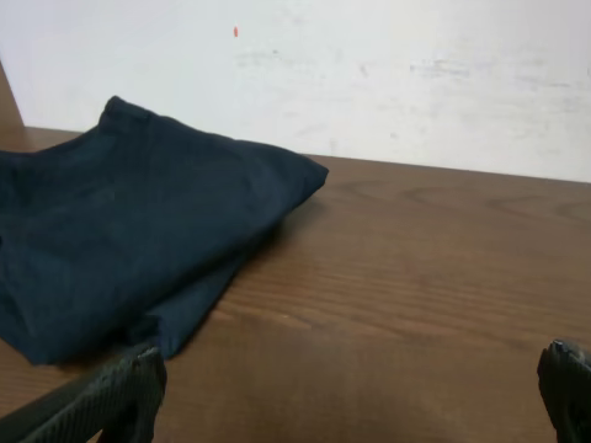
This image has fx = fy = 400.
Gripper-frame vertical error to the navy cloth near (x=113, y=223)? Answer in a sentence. The gripper should go 0.049 meters down.
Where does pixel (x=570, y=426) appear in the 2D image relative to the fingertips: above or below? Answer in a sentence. In the 2D image, pixel (x=570, y=426) is below the fingertips.
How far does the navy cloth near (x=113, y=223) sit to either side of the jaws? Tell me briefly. 0.165 meters to the left, approximately.
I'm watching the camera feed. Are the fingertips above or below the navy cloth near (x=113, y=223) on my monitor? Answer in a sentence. The fingertips appear below the navy cloth near (x=113, y=223) in the image.
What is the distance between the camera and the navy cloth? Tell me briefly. About 0.274 meters from the camera.
